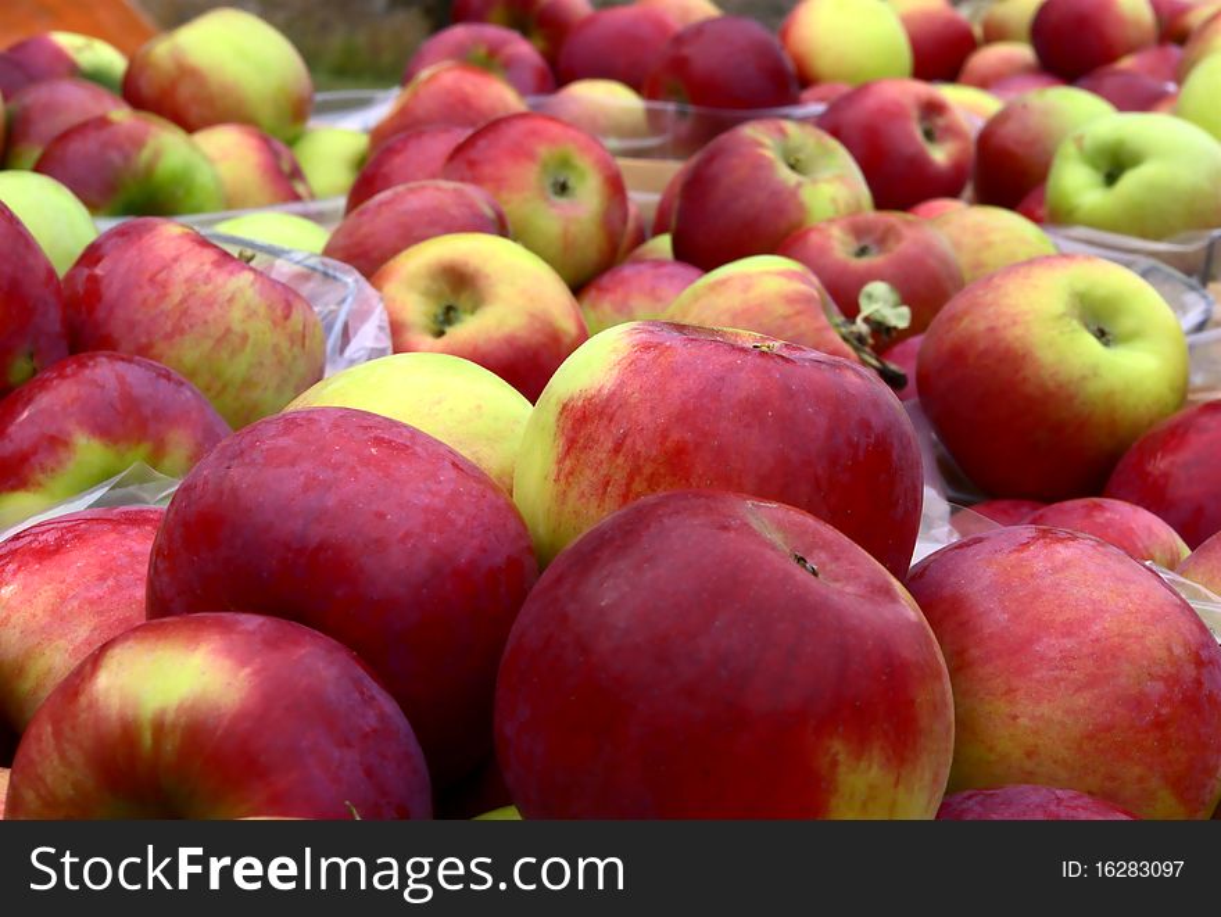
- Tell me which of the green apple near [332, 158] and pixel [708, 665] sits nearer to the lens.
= pixel [708, 665]
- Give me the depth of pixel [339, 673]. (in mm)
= 707
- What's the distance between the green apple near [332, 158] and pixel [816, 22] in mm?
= 490
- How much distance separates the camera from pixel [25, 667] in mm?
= 820
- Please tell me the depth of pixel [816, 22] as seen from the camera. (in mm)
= 1902
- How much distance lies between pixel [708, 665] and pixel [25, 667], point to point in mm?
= 282
